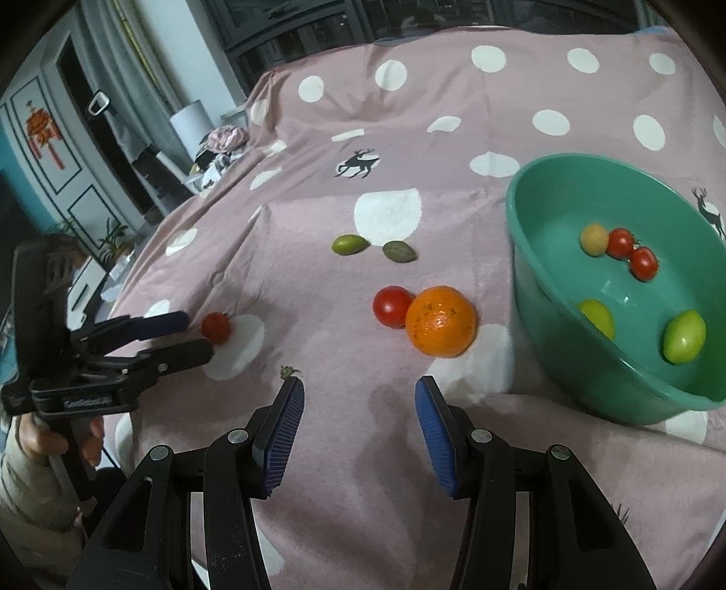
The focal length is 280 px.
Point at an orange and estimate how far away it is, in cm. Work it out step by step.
Location: (439, 318)
Endpoints: (414, 299), (468, 346)
Apparent size = √((468 − 414)² + (346 − 299)²) = 72 px
Physical size ≈ 4.3 cm
Depth = focal length × physical size ÷ apparent size = 280 × 4.3 ÷ 72 = 16.7 cm
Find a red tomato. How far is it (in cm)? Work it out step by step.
Location: (391, 302)
Endpoints: (384, 325), (397, 286)
Apparent size = √((397 − 384)² + (325 − 286)²) = 41 px
Physical size ≈ 2.8 cm
Depth = focal length × physical size ÷ apparent size = 280 × 2.8 ÷ 41 = 19.1 cm
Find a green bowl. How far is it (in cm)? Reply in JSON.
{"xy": [576, 185], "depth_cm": 16.4}
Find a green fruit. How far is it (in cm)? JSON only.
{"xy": [596, 312], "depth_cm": 11.9}
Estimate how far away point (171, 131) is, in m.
0.97
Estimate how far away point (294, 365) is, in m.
0.20
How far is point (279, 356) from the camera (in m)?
0.21
